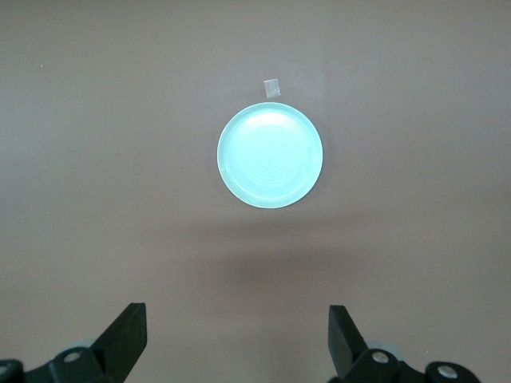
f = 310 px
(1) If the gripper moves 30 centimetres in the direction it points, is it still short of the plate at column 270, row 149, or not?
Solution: Yes.
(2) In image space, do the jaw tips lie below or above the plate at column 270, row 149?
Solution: Below.
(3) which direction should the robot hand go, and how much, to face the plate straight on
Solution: 3.1 centimetres to the right, 10.8 centimetres up.
